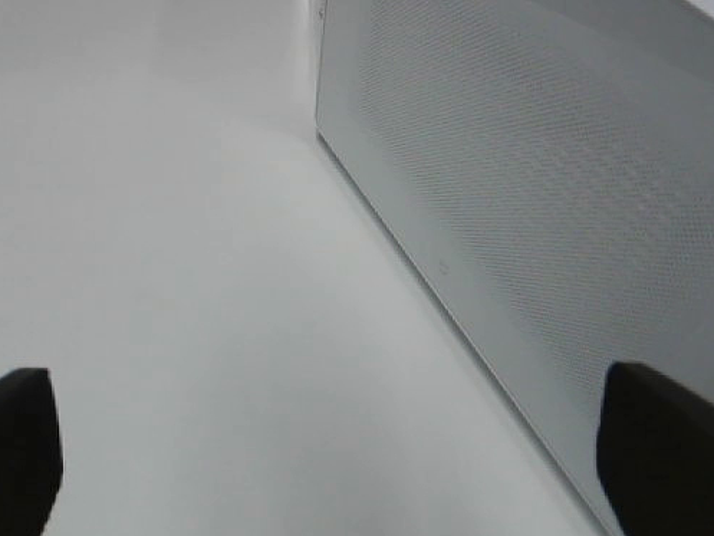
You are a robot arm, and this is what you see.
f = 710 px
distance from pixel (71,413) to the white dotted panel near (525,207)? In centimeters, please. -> Roughly 24.1 centimeters.
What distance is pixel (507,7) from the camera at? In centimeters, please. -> Roughly 29.1 centimeters.
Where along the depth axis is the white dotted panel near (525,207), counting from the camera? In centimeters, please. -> Roughly 32.3 centimeters.
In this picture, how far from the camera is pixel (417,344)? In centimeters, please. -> Roughly 40.1 centimeters.
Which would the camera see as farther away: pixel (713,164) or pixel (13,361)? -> Pixel (13,361).
